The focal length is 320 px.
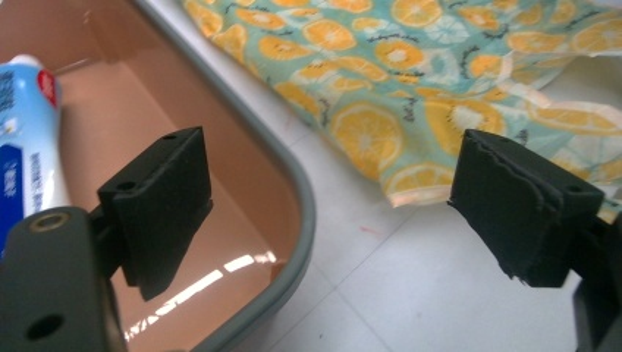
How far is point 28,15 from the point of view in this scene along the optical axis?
0.22 m

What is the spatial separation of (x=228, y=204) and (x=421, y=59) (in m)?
0.21

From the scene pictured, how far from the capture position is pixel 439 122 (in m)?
0.17

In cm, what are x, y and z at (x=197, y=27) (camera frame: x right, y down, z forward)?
(-10.8, -14.2, 30.0)

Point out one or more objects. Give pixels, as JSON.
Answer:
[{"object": "tray", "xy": [294, 220]}]

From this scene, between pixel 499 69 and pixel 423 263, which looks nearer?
pixel 423 263

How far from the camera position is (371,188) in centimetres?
21.5

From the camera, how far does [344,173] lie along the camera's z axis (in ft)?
0.72

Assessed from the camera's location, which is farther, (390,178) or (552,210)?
(390,178)

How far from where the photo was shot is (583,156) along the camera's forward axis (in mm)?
161

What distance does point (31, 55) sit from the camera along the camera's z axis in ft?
0.76

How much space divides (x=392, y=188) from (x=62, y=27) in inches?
10.15

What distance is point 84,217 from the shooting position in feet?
0.22

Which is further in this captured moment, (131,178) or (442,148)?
(442,148)

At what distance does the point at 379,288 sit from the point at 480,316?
0.06 meters

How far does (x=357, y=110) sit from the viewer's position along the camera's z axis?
0.19 meters

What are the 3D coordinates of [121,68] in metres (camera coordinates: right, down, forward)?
(-0.152, -0.087, 0.253)

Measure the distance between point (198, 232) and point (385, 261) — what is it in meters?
0.11
